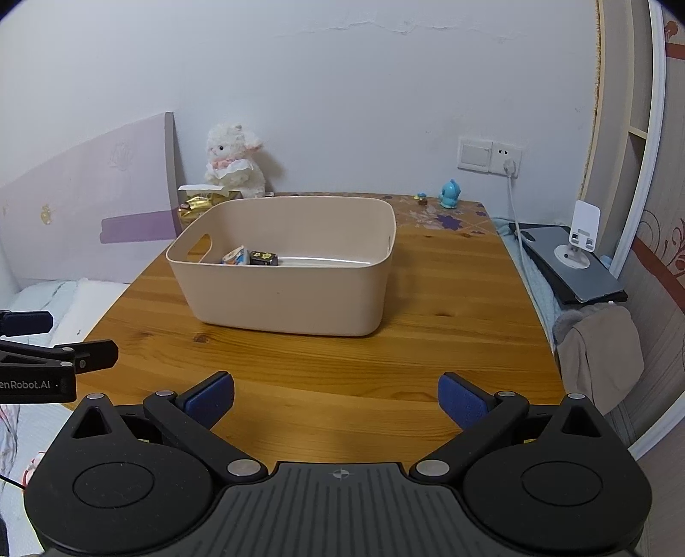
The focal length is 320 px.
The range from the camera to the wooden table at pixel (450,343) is 15.7 inches.
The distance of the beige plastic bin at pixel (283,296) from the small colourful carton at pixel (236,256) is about 7.6 inches.
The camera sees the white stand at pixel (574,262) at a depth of 23.7 inches.
